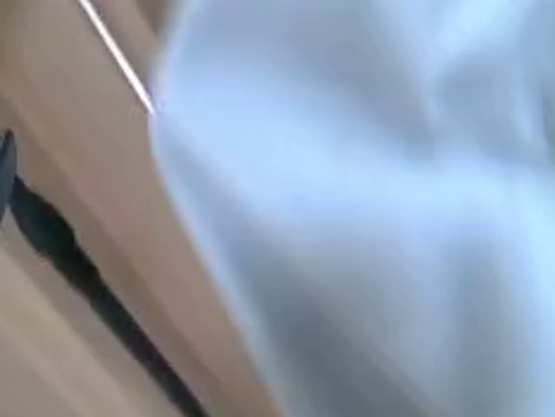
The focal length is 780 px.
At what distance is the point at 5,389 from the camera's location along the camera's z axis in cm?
85.8

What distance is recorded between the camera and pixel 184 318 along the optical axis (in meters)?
0.922

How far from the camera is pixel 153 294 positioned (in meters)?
0.880

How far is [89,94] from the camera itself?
73.0 centimetres
